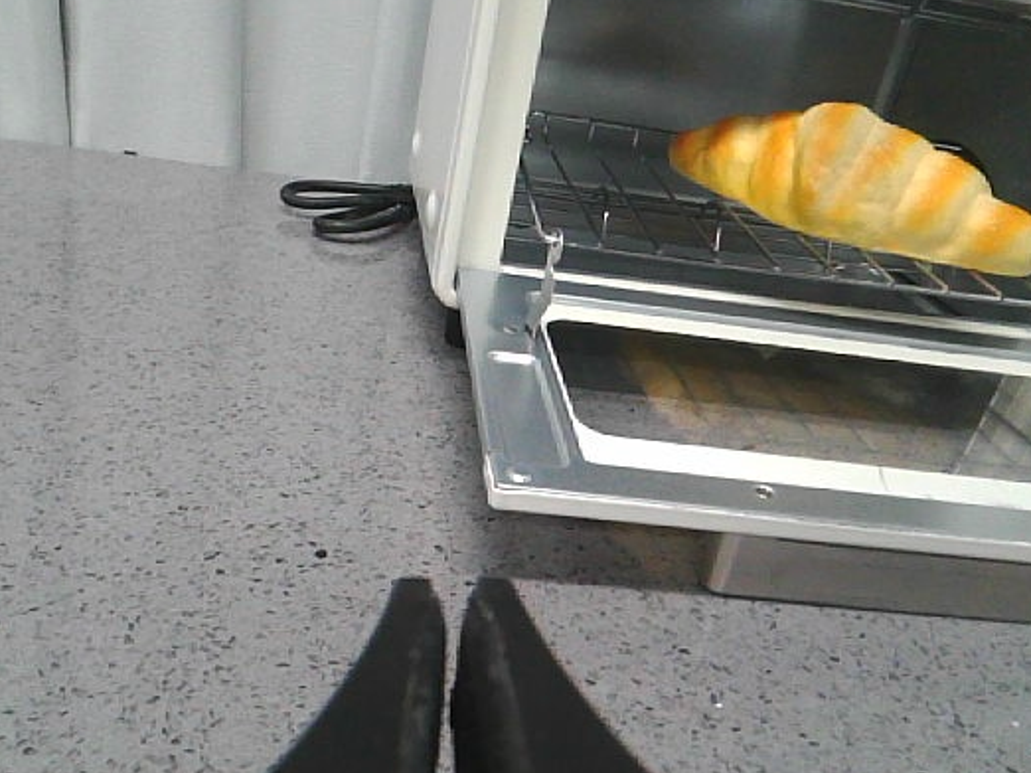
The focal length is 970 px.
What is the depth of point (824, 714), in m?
0.260
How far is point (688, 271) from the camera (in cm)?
44.7
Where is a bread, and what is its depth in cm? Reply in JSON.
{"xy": [832, 172], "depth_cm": 38.9}
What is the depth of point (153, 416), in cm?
34.5
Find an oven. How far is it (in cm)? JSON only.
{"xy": [866, 416], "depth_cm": 43.2}
